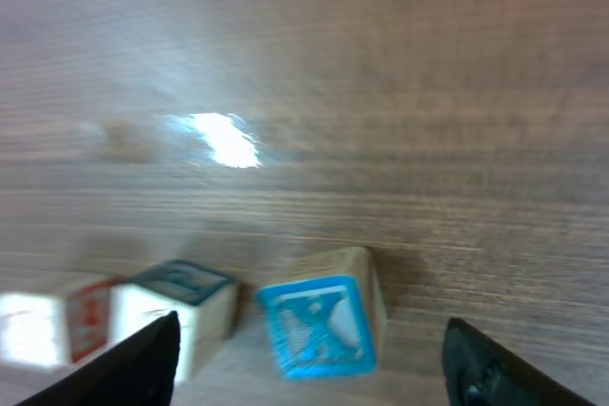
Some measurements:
**Question:** If the gripper moved left, as seen from its wrist camera, would that carry it toward the pale wooden cube near x=47, y=317?
**Answer:** yes

**Question:** Suppose something hits the small wooden cube near x=181, y=287 on the side next to the pale wooden cube near x=47, y=317. Does the small wooden cube near x=181, y=287 move left or right in the image?
**Answer:** right

